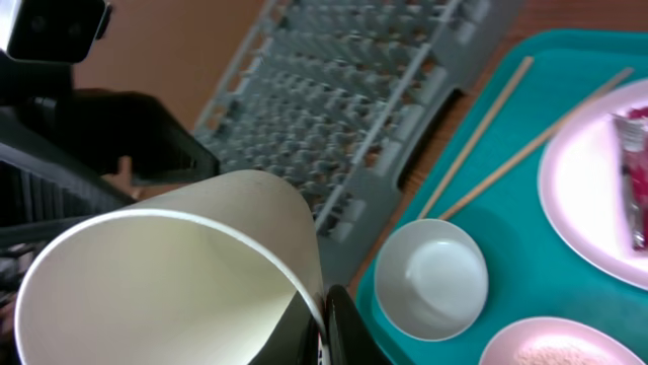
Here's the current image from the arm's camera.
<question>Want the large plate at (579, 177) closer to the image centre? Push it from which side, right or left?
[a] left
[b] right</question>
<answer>b</answer>
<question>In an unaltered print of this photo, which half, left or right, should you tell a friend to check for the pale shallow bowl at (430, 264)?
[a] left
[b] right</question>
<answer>b</answer>
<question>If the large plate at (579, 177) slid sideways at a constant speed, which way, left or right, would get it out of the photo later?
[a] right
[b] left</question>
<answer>b</answer>
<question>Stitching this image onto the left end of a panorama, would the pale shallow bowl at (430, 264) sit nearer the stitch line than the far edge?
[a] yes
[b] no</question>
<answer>a</answer>
